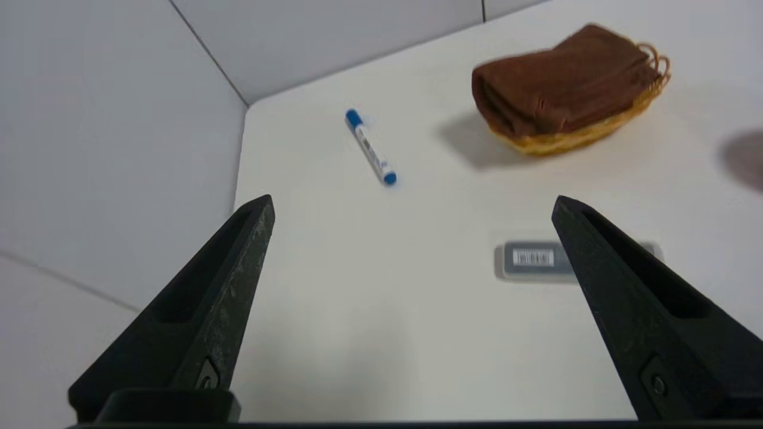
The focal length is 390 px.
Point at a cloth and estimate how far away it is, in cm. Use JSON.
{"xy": [549, 91], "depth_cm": 34.6}
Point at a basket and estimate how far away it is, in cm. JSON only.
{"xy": [541, 145], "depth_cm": 37.6}
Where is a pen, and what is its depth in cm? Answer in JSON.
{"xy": [385, 173], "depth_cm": 44.8}
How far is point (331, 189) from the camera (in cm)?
48.5
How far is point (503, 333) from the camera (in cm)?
33.4
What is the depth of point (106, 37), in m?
0.382
